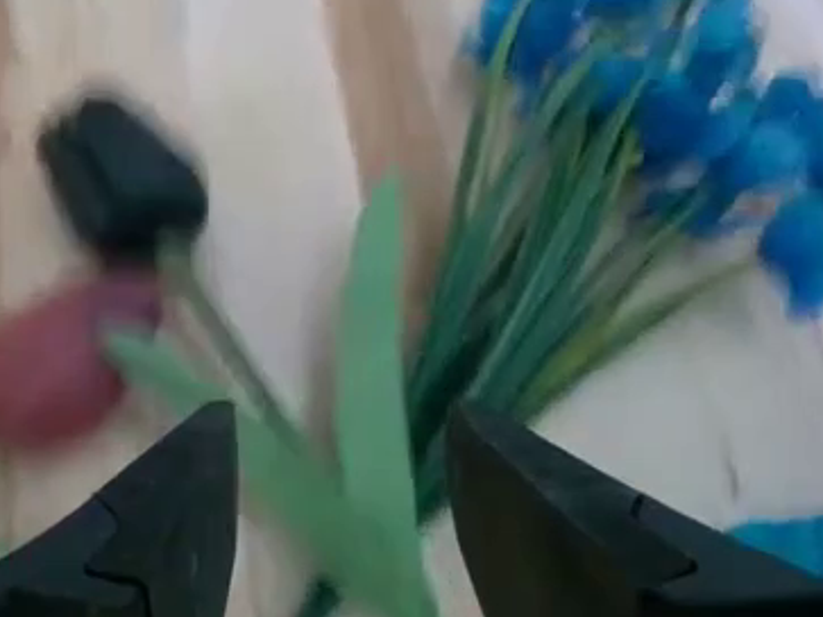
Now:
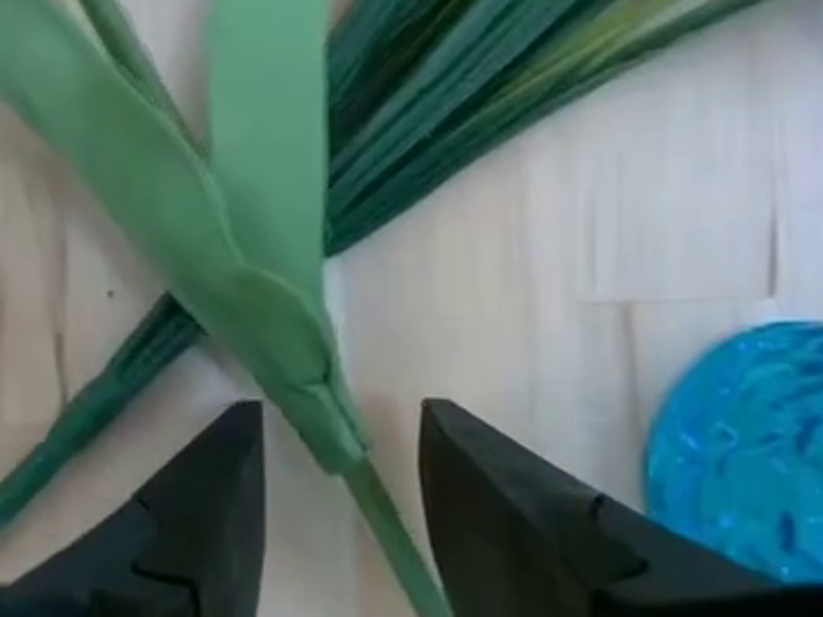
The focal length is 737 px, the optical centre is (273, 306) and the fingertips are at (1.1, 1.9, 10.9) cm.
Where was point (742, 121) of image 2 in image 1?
[687, 388]
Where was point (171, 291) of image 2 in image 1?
[321, 575]
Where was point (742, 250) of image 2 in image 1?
[707, 472]
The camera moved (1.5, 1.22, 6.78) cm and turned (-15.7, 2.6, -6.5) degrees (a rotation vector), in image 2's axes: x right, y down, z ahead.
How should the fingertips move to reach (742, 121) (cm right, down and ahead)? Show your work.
Same point in image 1: (687, 388)
Lens distortion: small
With the camera's turn undone = (687, 388) rotated by (15.7, -2.6, 6.5) degrees = (643, 229)
Shift in y = 229 - 121 = 108 px
Pixels from centre = 229 - 306 = -77 px
Depth = (focal length * move down - pixels from centre * move ahead) / shift = (737 * 1.22 - (-77) * 6.78) / 108 = (899.14 - (-522.06)) / 108 = 1421.2 / 108 = 13.2 cm
Right of the camera = (x - centre x) * depth / focal length = (742 - 273) * 13.2 / 737 = 8.4 cm
Down from the camera = (y - centre y) * depth / focal length = (121 - 306) * 13.2 / 737 = -3.3 cm
Offset = (right, down, depth) - fingertips = (8.4, -3.3, 13.2) - (1.1, 1.9, 10.9) = (7.3, -5.2, 2.3) cm
Between the fingers? no
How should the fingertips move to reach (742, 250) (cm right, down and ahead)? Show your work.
Same point in image 1: (707, 472)
Lens distortion: small
With the camera's turn undone = (707, 472) rotated by (15.7, -2.6, 6.5) degrees = (642, 310)
Shift in x = 642 - 742 = -100 px
Pixels from centre = 642 - 273 = 369 px
Depth = (focal length * move right - pixels from centre * move ahead) / shift = (737 * 1.5 - 369 * 6.78) / (-100) = (1105.5 - 2501.82) / (-100) = -1396.32 / (-100) = 14.0 cm
Right of the camera = (x - centre x) * depth / focal length = (742 - 273) * 14.0 / 737 = 8.9 cm
Down from the camera = (y - centre y) * depth / focal length = (250 - 306) * 14.0 / 737 = -1.1 cm
Offset = (right, down, depth) - fingertips = (8.9, -1.1, 14.0) - (1.1, 1.9, 10.9) = (7.8, -3.0, 3.1) cm
Between the fingers? no
